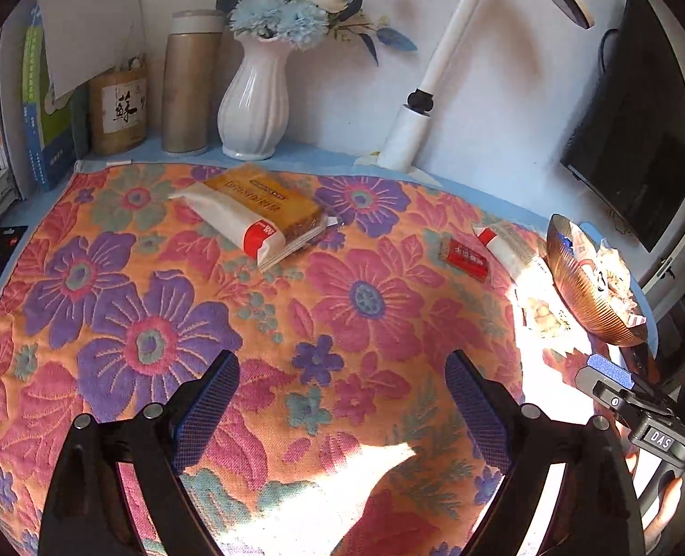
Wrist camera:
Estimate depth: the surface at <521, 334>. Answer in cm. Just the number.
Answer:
25.6
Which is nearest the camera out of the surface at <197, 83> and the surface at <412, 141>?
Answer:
surface at <197, 83>
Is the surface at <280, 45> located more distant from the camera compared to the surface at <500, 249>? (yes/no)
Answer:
No.
